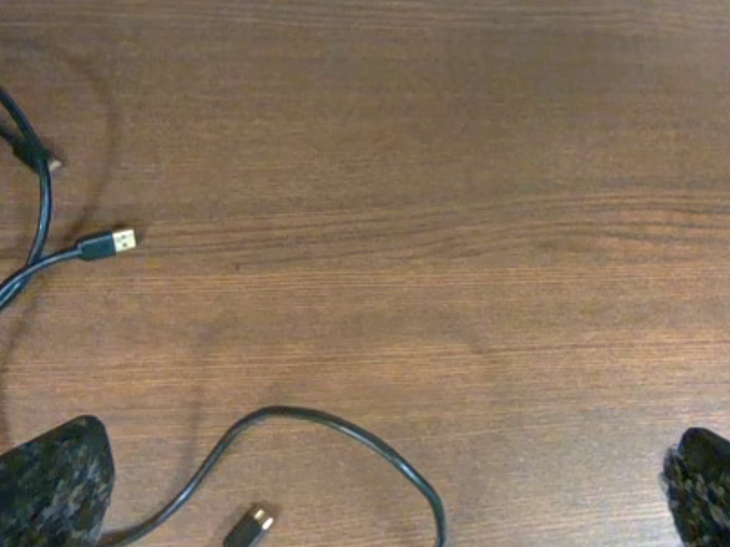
Left/right offset of the small plug near [247, 535] with respect to the end effector?
86 mm to the left

Along the line the hand is pointing, how far ahead of the fingertips does the small plug near [247, 535] lie?
about 149 mm

What's the tool-frame vertical offset between the gripper's line and the small plug near [247, 535]?
212 mm down

